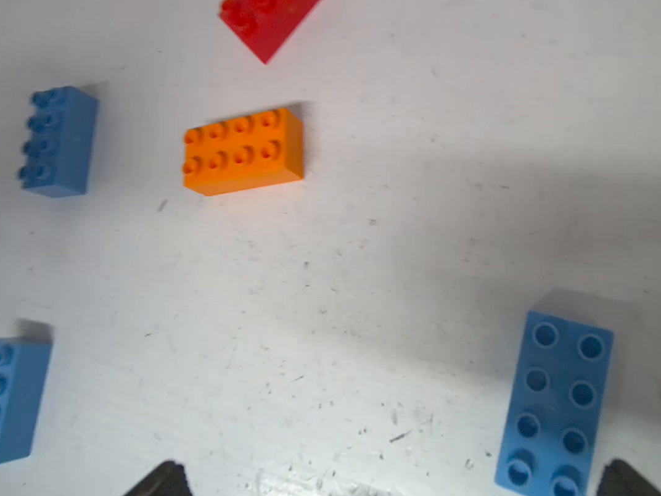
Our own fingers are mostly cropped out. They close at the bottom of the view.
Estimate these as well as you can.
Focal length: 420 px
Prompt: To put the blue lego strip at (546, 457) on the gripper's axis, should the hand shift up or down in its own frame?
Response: down

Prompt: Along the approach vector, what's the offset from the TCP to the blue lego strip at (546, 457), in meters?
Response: 0.043 m

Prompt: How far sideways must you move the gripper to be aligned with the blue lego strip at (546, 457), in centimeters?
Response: 5.6 cm to the right

